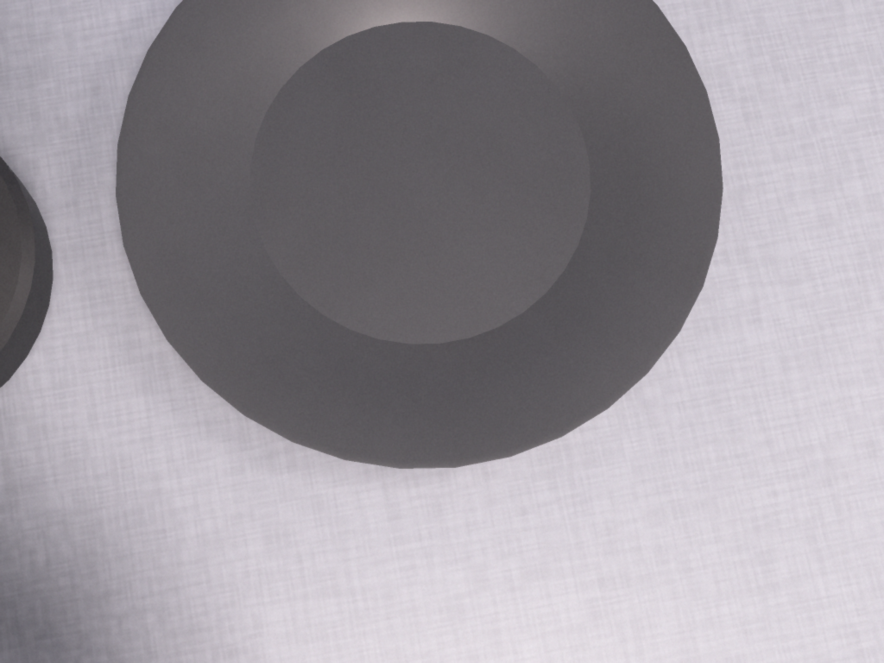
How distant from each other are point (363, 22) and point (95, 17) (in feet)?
0.378

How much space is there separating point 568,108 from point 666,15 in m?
0.064

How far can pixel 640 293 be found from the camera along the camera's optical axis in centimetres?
52.5

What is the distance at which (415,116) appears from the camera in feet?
1.801

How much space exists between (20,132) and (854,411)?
0.363 meters

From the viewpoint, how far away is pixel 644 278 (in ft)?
1.728

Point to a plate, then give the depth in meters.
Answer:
(419, 213), 0.539 meters

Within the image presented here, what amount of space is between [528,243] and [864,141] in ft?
0.502

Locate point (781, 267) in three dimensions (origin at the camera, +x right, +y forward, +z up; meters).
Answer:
(0.142, 0.543, 0.027)

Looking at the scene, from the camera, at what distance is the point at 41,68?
552 millimetres

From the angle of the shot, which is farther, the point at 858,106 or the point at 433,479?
the point at 858,106

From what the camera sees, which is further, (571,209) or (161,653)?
(571,209)

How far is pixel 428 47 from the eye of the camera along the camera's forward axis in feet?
1.825

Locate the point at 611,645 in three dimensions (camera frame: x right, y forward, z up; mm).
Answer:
(66, 506, -122)

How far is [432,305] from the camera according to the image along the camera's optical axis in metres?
0.530

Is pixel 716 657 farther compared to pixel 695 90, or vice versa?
pixel 695 90

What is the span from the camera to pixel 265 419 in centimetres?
50.4

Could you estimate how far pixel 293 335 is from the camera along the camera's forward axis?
521 millimetres
